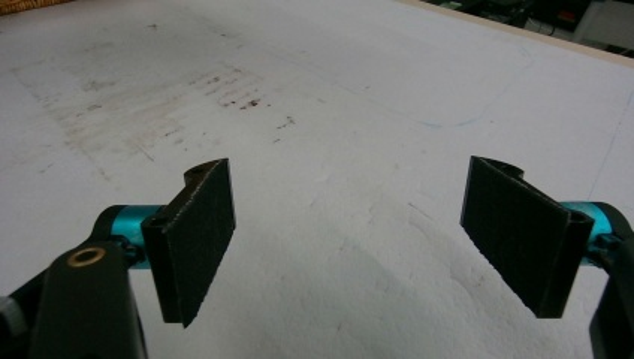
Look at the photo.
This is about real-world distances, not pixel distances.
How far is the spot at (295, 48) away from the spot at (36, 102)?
19.2 cm.

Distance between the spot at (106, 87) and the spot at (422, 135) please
22.2 cm.

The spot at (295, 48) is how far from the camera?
28.4 cm.

